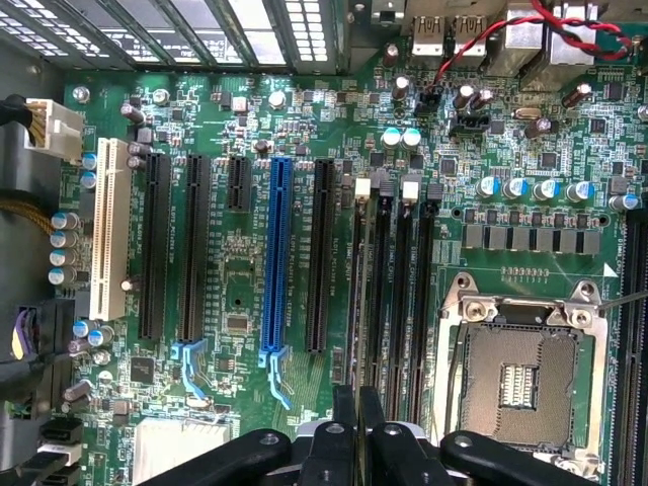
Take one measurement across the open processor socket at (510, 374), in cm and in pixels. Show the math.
True span ≈ 7.9 cm
Edge pixels: (434, 370), (605, 380)
Apparent span = √((605 - 434)² + (380 - 370)²) = 171 px
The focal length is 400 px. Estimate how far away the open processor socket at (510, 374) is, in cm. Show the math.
Depth = focal length · true span / apparent span = 400 · 7.9 / 171 = 18.5 cm
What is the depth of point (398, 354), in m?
0.188
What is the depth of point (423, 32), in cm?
17.2
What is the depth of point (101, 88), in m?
0.200
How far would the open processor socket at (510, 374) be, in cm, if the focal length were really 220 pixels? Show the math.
Depth = focal length · true span / apparent span = 220 · 7.9 / 171 = 10.2 cm
